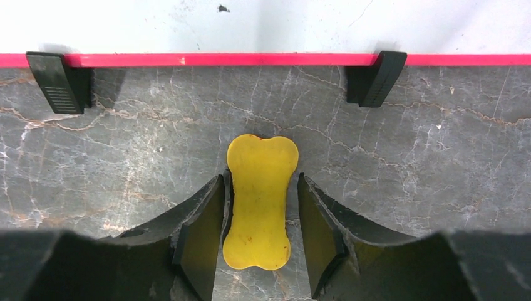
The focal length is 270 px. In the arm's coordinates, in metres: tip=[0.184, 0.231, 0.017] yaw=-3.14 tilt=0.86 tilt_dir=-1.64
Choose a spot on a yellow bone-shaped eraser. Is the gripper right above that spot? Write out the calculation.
Yellow bone-shaped eraser: pixel (258, 200)
Where the gripper would land: (261, 181)
Offset right in the image ≈ -0.002 m
Offset up in the image ≈ -0.009 m
Image right, in the arm's axes = (cos(yaw), sin(yaw)) = (cos(-3.14), sin(-3.14)) = (-1.000, -0.002)
Image up, in the arm's axes = (-sin(yaw), cos(yaw)) = (0.002, -1.000)
Move = offset right × image right + offset up × image up = -0.002 × (-1.000, -0.002) + (-0.009) × (0.002, -1.000) = (0.002, 0.009) m
Goal = tip + move = (0.184, 0.231) + (0.002, 0.009) = (0.186, 0.240) m
Distance to move = √(0.002² + 0.009²) = 0.009 m
Lined up (within 0.02 m)? 0.009 < 0.02, so yes
